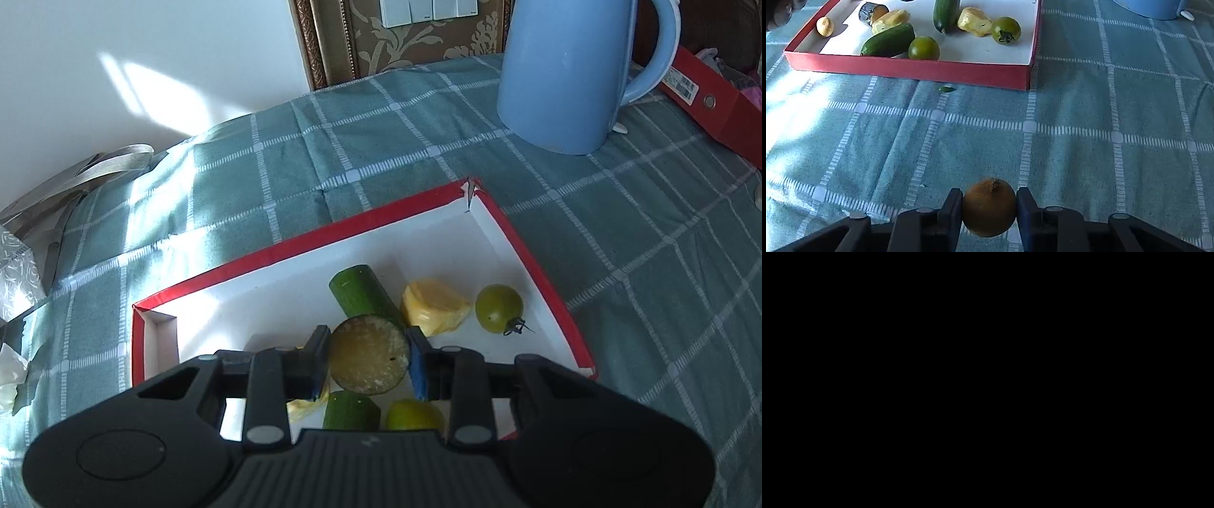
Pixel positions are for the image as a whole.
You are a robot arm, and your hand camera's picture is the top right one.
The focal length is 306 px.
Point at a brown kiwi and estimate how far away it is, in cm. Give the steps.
Position in the image: (988, 202)
Opposite edges: (989, 177), (989, 237)
Span in pixels = 237 - 177 = 60 px
Actual span ≈ 2.7 cm
Distance = focal length * actual span / span in pixels = 306 * 2.7 / 60 = 13.8 cm
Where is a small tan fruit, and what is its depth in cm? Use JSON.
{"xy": [825, 26], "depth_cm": 37.0}
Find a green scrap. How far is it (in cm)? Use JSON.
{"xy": [947, 89], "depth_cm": 31.9}
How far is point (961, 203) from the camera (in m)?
0.13
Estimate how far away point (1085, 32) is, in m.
0.38
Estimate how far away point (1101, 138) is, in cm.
28.0
